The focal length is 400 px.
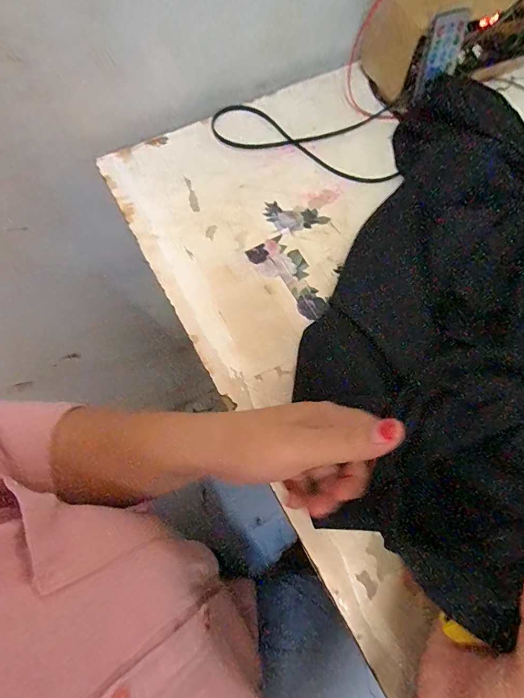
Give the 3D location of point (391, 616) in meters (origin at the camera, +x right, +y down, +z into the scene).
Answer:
(0.092, 0.191, 0.258)

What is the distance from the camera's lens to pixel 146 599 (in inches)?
8.55

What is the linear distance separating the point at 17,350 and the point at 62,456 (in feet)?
1.363

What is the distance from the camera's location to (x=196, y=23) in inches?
15.52

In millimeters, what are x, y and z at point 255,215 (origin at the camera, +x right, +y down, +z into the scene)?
(-5, -126, 401)

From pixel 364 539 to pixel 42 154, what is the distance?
0.456 metres

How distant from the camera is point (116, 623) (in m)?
0.196

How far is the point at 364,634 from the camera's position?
10.11 inches

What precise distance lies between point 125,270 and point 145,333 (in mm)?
148

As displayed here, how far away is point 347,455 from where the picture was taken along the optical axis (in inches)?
7.92

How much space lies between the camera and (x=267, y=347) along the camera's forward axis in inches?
13.69

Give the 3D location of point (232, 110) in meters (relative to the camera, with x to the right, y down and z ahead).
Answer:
(-0.028, -0.239, 0.438)

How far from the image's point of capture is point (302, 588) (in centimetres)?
41.9

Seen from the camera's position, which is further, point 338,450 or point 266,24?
point 266,24

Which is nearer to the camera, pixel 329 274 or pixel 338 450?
pixel 338 450

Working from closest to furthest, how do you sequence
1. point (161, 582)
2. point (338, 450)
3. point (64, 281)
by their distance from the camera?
1. point (338, 450)
2. point (161, 582)
3. point (64, 281)

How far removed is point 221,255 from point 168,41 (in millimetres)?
192

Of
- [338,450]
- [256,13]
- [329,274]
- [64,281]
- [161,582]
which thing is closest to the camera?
[338,450]

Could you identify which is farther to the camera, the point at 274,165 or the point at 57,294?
the point at 57,294

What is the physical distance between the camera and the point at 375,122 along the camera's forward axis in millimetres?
431

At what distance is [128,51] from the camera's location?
0.380 meters

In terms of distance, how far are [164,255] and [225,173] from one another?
0.345 ft

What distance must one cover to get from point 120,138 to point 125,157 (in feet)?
0.139
